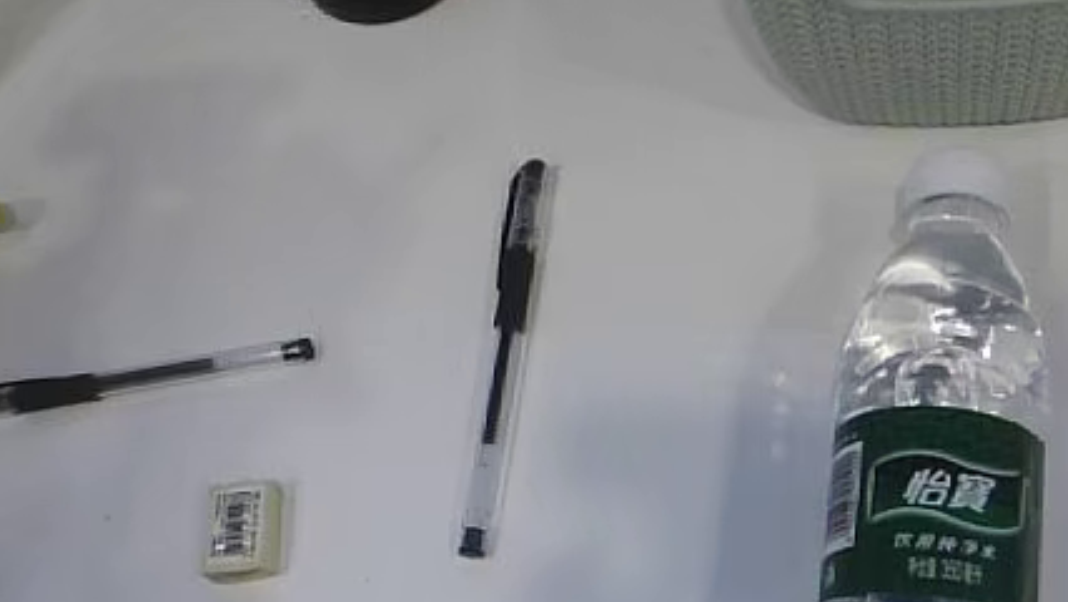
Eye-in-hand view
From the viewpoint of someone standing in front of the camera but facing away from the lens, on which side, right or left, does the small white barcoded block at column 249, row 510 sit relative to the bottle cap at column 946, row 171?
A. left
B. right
A. left

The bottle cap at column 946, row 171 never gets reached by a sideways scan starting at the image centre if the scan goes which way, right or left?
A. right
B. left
B. left

